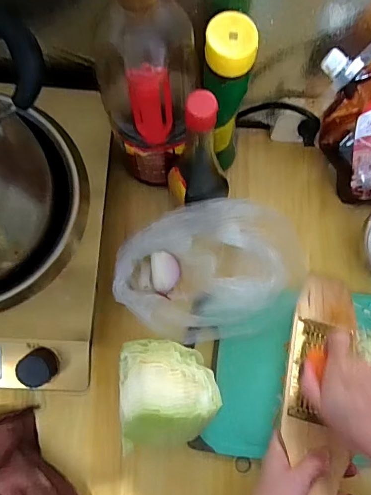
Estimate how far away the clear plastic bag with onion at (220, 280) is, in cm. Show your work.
Endpoints: (113, 270), (307, 270)
True size: about 26.1 cm
Apparent size = 307 - 113 = 194 px
Focal length: about 380 px
Depth = focal length * true size / apparent size = 380 * 26.1 / 194 = 51.1 cm
